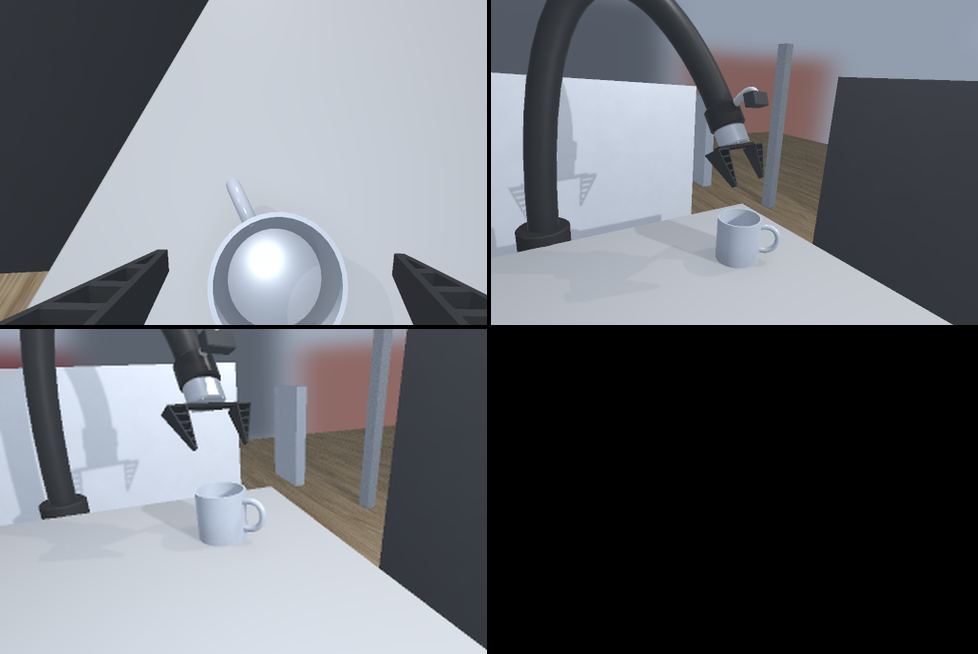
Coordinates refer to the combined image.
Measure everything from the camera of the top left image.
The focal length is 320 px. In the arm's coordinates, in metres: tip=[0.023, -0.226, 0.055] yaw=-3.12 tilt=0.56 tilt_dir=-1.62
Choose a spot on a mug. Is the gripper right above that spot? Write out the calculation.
Mug: at (276, 276)
Spot straight below the gripper: (273, 261)
Error right in the image ≈ 0.003 m
Error up in the image ≈ -0.011 m
Image right, in the arm's axes = (cos(yaw), sin(yaw)) = (cos(-3.12), sin(-3.12)) = (-1.000, -0.022)
Image up, in the arm's axes = (-sin(yaw), cos(yaw)) = (0.022, -1.000)
Move = error right * image right + error up * image up = 0.003 * (-1.000, -0.022) + (-0.011) * (0.022, -1.000) = (-0.003, 0.011) m
New position = tip + move = (0.023, -0.226) + (-0.003, 0.011) = (0.020, -0.215) m
Distance to move = sqrt((-0.003)^2 + 0.011^2) = 0.011 m
Lined up (within 0.02 m)? 0.011 < 0.02, so yes
